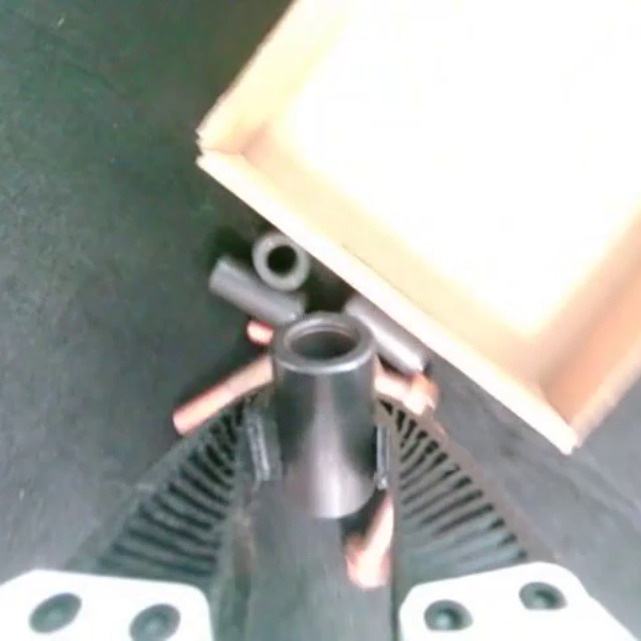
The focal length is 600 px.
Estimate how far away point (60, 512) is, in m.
0.256
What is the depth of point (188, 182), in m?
0.237
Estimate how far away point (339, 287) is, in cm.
24.4
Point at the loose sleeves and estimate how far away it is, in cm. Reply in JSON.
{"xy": [255, 286], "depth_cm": 23.0}
